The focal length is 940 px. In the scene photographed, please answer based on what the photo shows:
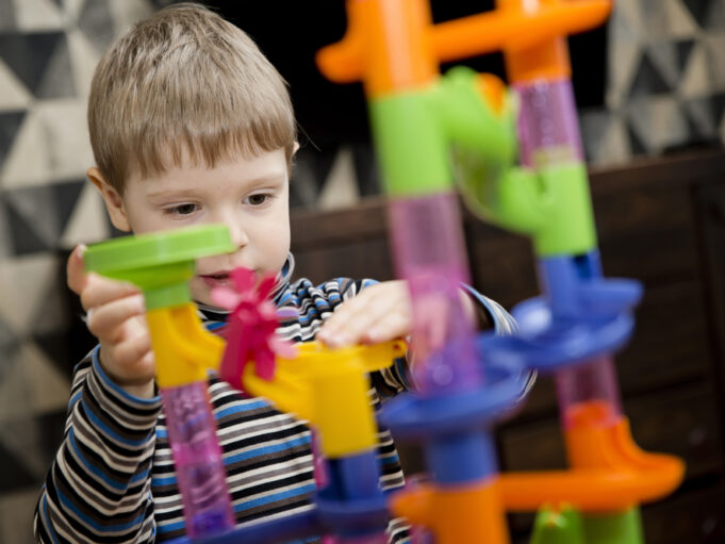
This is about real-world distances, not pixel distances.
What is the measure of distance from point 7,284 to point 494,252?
3.54 feet

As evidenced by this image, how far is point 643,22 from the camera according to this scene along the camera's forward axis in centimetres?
282

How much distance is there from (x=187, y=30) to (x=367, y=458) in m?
0.58

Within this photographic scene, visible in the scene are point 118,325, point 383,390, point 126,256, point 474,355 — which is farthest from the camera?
point 383,390

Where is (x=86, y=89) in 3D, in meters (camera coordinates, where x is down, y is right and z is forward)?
(-0.42, -0.63, 2.14)

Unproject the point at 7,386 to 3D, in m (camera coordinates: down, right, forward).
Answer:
(0.26, -0.79, 2.07)

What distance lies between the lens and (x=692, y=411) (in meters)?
2.24

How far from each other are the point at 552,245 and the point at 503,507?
0.13 m

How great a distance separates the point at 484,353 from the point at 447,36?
0.15 metres

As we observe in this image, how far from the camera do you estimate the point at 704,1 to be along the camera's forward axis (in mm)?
2918

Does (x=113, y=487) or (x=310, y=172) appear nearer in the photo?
(x=113, y=487)

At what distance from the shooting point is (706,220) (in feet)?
7.60

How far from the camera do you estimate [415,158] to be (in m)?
0.41

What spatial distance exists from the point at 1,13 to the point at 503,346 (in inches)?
76.8

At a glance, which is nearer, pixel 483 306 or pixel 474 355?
pixel 474 355

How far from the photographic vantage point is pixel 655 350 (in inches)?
86.7

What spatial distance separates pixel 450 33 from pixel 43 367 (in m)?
1.85

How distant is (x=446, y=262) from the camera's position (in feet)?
1.38

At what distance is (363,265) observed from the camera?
6.22 ft

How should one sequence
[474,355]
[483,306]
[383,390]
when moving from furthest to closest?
[383,390] > [483,306] > [474,355]

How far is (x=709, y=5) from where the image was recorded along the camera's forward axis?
2.92 metres

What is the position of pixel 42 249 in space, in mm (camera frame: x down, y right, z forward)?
(-51, -724, 2105)

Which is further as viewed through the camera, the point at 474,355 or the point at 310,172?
the point at 310,172
